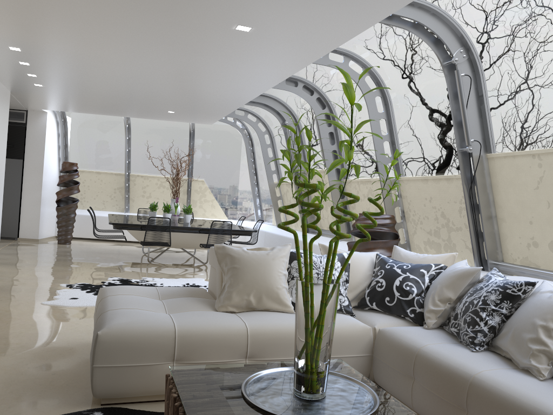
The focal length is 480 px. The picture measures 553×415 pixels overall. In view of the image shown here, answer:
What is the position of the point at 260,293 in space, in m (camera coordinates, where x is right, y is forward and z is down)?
(-0.12, 3.44, 0.62)

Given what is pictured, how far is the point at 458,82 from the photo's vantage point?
465 centimetres

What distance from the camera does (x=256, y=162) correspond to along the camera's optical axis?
1213 cm

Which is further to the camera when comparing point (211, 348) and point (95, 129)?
point (95, 129)

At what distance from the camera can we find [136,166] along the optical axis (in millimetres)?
12069

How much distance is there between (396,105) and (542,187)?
233 cm

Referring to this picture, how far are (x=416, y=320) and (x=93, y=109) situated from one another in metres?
8.45

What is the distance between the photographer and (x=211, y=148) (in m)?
12.1

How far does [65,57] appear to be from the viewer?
19.8ft

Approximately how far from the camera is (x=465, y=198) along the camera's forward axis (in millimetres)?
4891

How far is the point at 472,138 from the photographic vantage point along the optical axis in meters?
4.78

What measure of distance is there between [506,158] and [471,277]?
1.88 metres

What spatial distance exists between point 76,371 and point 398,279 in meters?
2.42

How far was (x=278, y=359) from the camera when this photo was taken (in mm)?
3109

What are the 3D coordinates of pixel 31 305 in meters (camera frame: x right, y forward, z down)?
(-2.60, 5.07, 1.03)

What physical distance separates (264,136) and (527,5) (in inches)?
277

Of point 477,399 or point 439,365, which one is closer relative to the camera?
point 477,399

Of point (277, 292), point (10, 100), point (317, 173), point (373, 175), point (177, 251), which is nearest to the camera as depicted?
point (317, 173)

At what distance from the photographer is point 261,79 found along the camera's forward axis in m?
6.41

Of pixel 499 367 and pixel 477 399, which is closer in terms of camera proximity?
pixel 477 399

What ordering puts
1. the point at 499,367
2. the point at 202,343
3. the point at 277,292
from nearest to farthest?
the point at 499,367 < the point at 202,343 < the point at 277,292

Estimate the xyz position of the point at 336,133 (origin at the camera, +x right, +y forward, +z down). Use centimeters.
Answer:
(97, 776, -119)

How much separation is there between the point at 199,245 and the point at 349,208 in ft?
9.22
